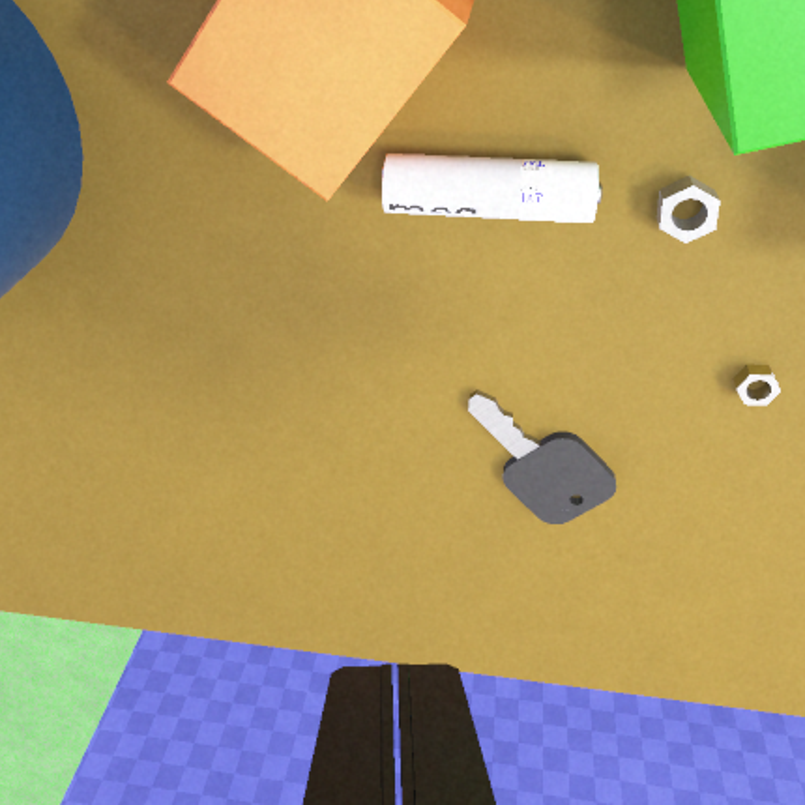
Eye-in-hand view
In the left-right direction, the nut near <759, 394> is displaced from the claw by 9.9 cm to the right.
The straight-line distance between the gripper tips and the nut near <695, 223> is 13.5 cm.
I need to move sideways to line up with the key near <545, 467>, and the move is 4.6 cm to the right.
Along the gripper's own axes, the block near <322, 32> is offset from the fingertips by 1.2 cm to the left, 7.9 cm up and 8.5 cm forward.
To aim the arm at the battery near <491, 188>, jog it 2.4 cm to the right and 4.3 cm up.
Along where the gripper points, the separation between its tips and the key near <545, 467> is 12.6 cm.
